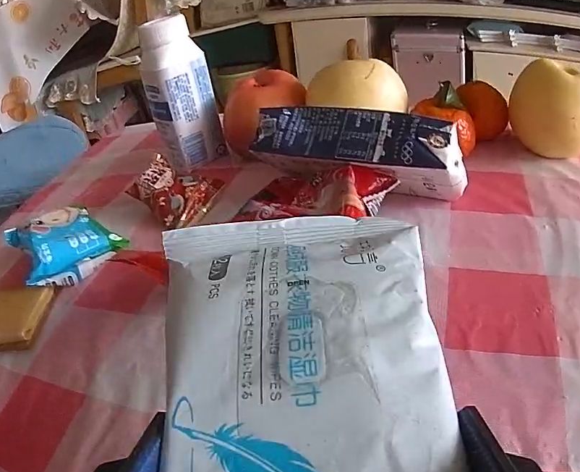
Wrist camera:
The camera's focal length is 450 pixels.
- depth reading for the upright white bottle at (178,97): 344 mm
- dist the upright white bottle at (178,97) to the flattened dark milk carton at (359,148): 169 mm
- depth reading for the spot at (351,211): 230 mm
- farther from viewpoint the spot at (232,100) vs the blue cartoon packet at (66,249): the spot at (232,100)
- more distant: the spot at (240,295) or the flattened dark milk carton at (359,148): the flattened dark milk carton at (359,148)
